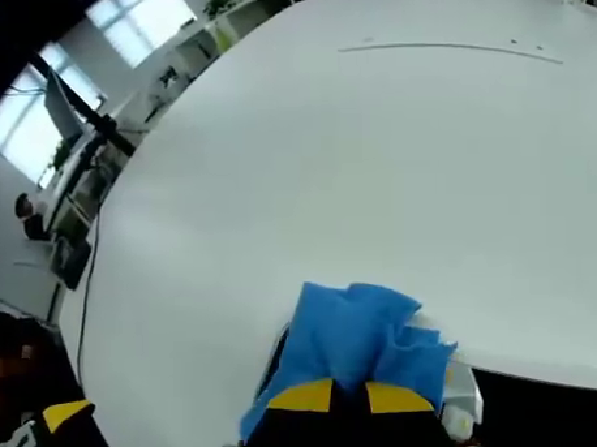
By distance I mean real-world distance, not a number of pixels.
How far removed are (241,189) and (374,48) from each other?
26.1cm

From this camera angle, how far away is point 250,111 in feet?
1.113

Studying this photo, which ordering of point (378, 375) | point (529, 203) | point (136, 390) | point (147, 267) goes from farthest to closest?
point (147, 267) > point (136, 390) > point (529, 203) > point (378, 375)

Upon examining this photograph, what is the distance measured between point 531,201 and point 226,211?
0.792 ft

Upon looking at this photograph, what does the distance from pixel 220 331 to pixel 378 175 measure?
6.29 inches

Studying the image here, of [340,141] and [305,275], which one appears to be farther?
[340,141]

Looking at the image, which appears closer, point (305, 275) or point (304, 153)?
point (305, 275)

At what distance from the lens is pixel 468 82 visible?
0.670 ft

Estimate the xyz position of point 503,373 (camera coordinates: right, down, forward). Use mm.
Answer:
(95, 69, 88)

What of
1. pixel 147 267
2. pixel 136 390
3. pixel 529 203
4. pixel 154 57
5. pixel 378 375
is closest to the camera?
pixel 378 375

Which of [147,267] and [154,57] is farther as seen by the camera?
[154,57]

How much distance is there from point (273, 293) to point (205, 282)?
70 mm

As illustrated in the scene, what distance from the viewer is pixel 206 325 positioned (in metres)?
0.191

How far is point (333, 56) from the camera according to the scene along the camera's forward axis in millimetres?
339

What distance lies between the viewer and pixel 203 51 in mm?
3802

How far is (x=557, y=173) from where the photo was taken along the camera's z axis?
125 mm

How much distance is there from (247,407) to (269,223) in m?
0.134

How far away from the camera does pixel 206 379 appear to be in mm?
167

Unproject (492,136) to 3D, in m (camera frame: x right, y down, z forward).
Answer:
(0.142, -0.072, 0.163)

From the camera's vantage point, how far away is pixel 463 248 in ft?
0.444

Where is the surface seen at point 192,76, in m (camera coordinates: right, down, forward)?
(-1.834, -2.489, 3.892)

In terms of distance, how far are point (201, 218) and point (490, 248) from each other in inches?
9.63

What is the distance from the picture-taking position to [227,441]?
0.135 metres
